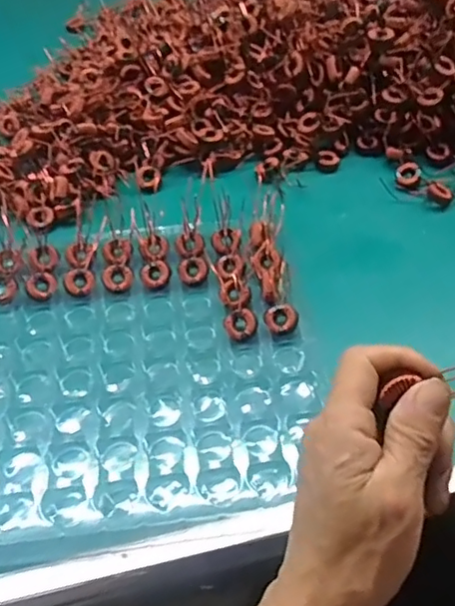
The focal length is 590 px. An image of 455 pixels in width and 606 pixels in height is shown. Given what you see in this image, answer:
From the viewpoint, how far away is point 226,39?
26.26 inches

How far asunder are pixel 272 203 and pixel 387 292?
0.455 ft

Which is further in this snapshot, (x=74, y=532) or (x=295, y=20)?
(x=295, y=20)

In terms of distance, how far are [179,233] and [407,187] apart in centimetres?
24.5

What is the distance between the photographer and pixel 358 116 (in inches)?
25.27

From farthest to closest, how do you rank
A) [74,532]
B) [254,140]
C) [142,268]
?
[254,140] > [142,268] > [74,532]

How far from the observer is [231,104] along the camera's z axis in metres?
0.654

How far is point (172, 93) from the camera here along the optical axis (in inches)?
25.17

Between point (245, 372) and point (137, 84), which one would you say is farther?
point (137, 84)

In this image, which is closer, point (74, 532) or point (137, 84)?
point (74, 532)

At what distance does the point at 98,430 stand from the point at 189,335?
110 millimetres

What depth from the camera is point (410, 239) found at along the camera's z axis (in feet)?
1.891

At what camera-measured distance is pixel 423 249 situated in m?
0.567

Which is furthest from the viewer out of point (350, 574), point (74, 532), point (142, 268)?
point (142, 268)

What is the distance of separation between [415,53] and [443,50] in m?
0.031

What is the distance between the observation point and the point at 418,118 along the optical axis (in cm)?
62.3

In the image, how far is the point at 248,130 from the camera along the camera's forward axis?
0.642 m

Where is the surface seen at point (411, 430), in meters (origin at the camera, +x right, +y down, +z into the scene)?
(0.082, 0.057, 0.264)

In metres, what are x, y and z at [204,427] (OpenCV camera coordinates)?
(-0.017, 0.091, 0.432)

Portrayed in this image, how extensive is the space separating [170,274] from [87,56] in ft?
1.302

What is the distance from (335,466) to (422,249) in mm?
360

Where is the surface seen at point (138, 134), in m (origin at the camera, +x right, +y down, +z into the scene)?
(-0.097, -0.183, 0.632)

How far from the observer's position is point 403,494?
0.253 m
